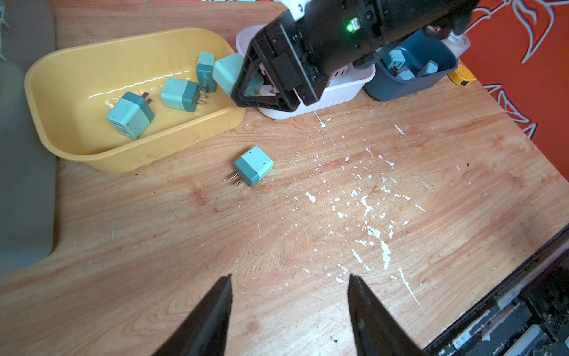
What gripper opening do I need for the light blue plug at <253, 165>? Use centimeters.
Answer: My estimate is 4.9 centimeters.
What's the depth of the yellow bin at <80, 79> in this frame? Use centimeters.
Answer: About 27.7 centimeters from the camera.
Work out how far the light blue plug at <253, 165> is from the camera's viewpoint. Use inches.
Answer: About 11.4 inches from the camera.
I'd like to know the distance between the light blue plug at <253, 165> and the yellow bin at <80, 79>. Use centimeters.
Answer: Estimated: 26.5 centimeters.
